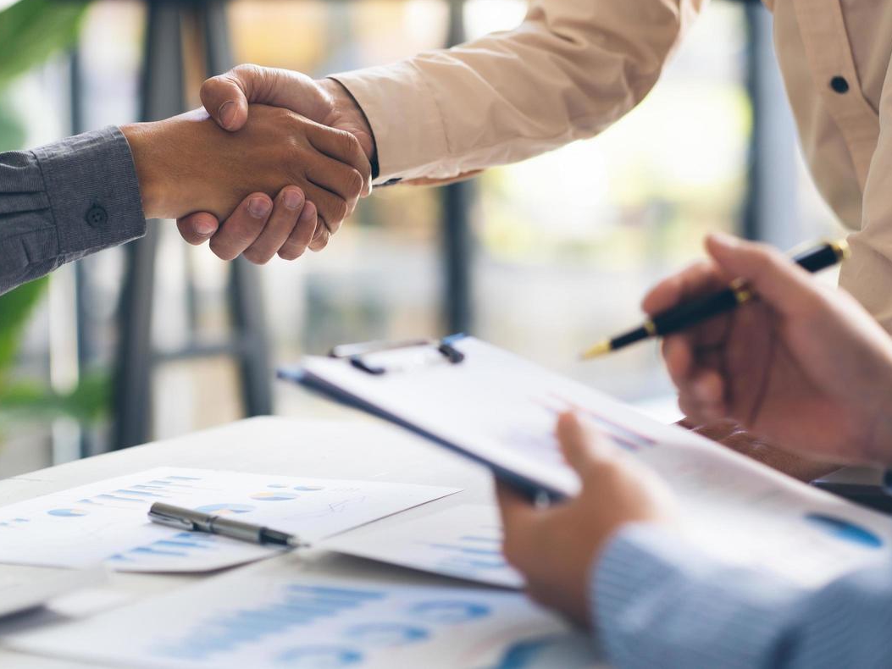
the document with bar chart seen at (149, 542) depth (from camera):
96.5 centimeters
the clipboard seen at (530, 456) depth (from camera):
86.7 centimeters
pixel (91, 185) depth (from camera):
130.6 centimeters
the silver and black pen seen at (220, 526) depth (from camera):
97.0 centimeters
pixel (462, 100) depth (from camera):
144.4 centimeters
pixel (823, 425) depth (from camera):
91.9 centimeters
